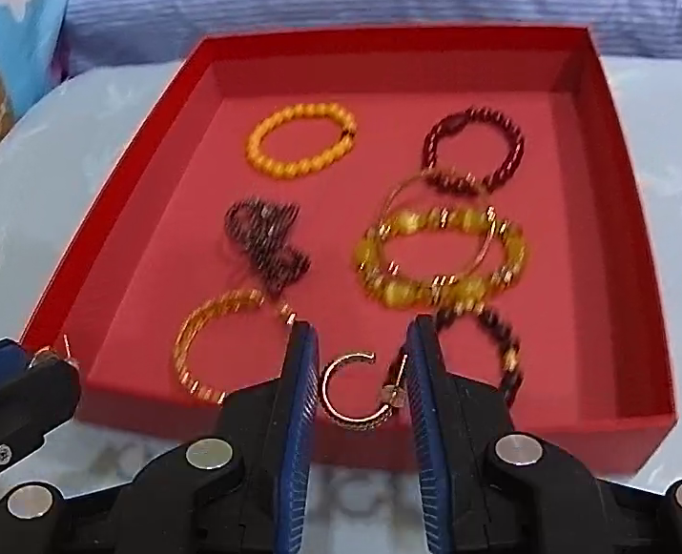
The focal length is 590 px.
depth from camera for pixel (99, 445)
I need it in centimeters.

24

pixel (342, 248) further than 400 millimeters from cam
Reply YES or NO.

NO

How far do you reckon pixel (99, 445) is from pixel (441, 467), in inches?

8

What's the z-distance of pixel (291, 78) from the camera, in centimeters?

36

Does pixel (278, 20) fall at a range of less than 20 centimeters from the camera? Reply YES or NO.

NO

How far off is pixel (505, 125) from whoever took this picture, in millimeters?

317

